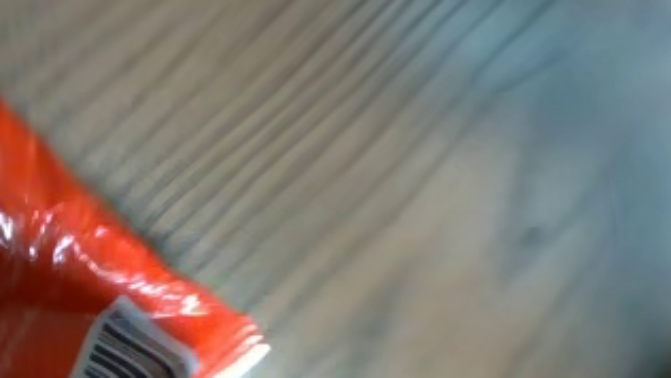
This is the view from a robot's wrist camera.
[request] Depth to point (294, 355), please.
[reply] Maybe 0.146 metres.
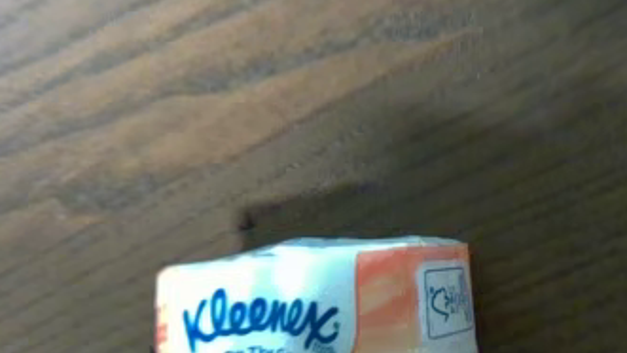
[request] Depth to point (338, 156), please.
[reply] Maybe 0.130 metres.
